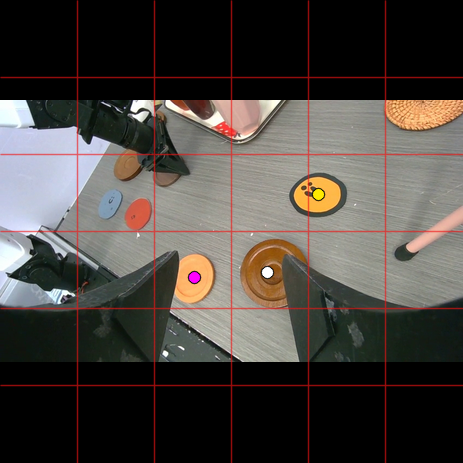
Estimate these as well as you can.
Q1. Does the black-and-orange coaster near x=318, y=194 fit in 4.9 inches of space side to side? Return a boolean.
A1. True

